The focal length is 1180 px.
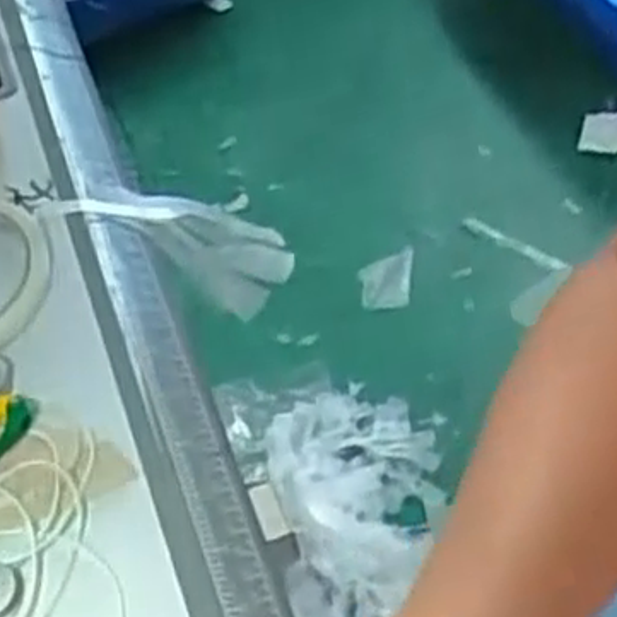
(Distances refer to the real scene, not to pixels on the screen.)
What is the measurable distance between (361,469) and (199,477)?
804 mm

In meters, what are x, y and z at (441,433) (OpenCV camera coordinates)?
(0.143, 0.133, 1.314)

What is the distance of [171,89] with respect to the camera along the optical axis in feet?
5.362

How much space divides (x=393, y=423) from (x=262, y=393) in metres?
0.157

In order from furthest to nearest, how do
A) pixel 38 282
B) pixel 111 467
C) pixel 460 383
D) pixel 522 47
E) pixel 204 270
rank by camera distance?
1. pixel 522 47
2. pixel 460 383
3. pixel 204 270
4. pixel 38 282
5. pixel 111 467

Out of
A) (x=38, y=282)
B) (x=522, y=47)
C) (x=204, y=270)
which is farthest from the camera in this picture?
(x=522, y=47)

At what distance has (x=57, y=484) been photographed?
18.72 inches

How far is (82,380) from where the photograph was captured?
0.512 meters

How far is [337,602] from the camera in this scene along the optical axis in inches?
46.53

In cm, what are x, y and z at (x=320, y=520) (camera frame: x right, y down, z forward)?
(1.1, 21.2, 121.9)

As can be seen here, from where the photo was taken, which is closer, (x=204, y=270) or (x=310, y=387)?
(x=204, y=270)

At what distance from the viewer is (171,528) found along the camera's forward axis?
0.469m

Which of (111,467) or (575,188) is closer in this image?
(111,467)

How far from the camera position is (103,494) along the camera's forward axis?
0.482 metres

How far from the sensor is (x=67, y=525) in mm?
470

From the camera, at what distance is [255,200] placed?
5.125 feet

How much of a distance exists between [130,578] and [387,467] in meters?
0.843

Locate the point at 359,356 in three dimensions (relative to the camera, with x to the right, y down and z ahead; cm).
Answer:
(5.8, 5.5, 138.9)

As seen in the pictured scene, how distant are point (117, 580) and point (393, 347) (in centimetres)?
95.4

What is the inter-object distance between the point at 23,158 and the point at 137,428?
0.573 ft

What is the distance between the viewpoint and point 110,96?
1.570 m

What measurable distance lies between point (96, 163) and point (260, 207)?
96.3 cm

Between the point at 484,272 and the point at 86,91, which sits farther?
the point at 484,272
